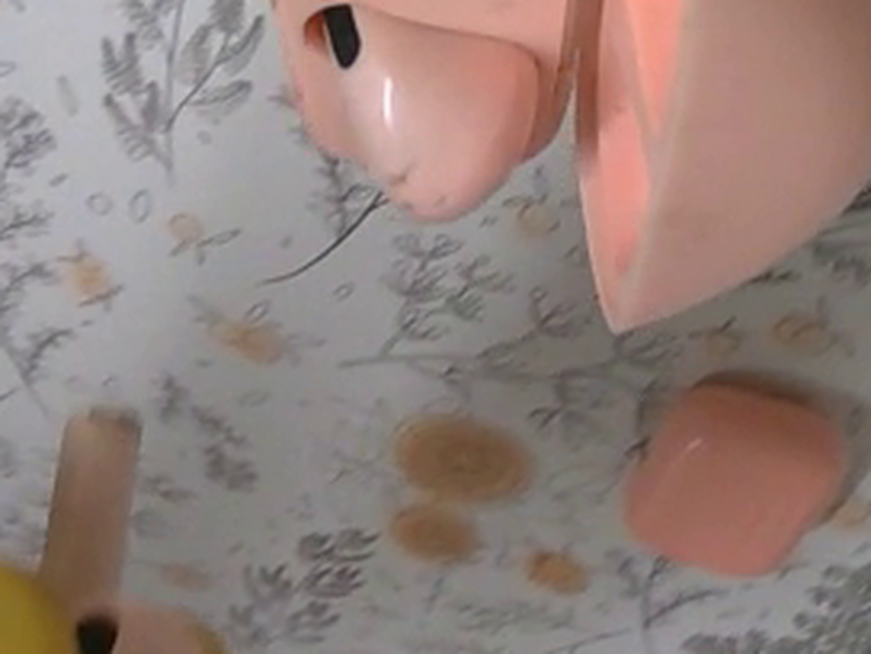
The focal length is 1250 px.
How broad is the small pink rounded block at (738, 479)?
4.5 centimeters
